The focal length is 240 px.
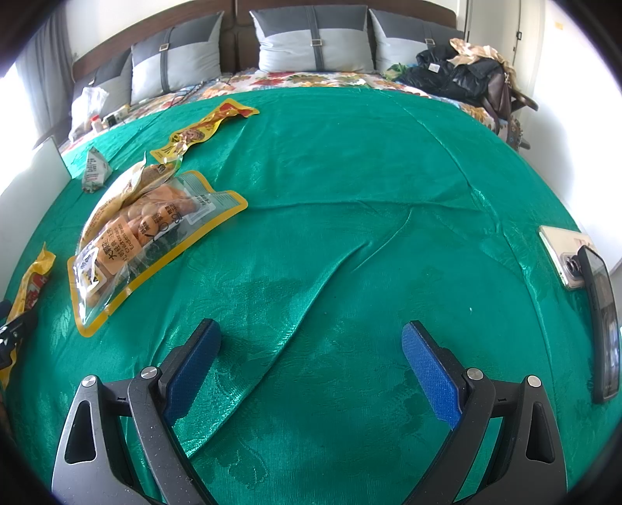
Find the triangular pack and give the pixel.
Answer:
(95, 171)

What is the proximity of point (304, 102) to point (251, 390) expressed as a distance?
0.388m

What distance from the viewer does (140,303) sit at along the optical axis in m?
0.125

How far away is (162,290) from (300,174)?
141mm

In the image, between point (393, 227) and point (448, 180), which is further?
point (448, 180)

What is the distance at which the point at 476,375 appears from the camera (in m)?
0.063

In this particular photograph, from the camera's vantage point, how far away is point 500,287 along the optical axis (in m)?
0.126

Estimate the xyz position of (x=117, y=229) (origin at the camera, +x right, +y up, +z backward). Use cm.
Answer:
(-13.3, 2.0, -13.0)

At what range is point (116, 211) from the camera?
0.474 feet

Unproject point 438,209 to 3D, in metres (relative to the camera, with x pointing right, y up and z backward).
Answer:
(0.104, 0.038, -0.169)

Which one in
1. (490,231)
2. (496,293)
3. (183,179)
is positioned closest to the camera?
(496,293)

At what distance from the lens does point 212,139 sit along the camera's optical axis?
255 mm

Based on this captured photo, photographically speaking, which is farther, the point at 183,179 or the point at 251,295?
the point at 183,179

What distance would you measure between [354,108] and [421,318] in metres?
0.321

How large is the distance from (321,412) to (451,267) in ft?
0.386

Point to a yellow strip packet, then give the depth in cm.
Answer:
(202, 128), 26.4 cm

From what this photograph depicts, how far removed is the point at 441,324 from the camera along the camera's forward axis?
115mm

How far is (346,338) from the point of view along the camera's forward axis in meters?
0.114

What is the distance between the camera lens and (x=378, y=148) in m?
0.226

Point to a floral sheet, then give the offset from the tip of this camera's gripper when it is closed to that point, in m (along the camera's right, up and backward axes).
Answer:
[303, 80], offset (-0.016, 0.717, -0.608)

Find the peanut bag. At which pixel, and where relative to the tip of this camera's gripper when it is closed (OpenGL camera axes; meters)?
(148, 233), offset (-0.108, 0.053, -0.006)
